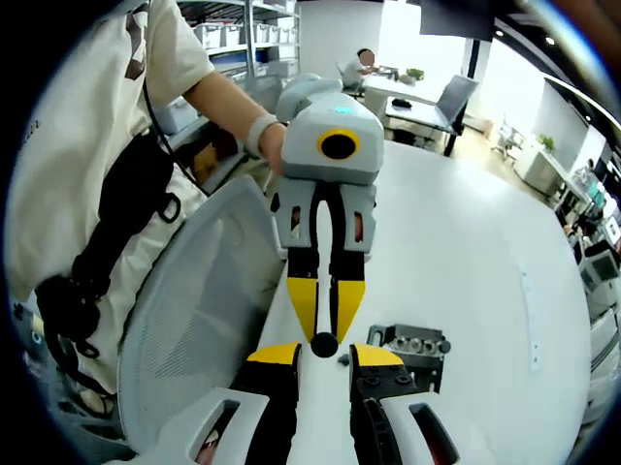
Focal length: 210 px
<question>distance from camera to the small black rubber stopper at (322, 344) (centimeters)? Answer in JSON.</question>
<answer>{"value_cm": 11.6}</answer>
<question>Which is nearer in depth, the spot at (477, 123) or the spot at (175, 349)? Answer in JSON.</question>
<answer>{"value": "spot at (175, 349)"}</answer>
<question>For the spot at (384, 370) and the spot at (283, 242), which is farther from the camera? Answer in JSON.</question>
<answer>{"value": "spot at (283, 242)"}</answer>
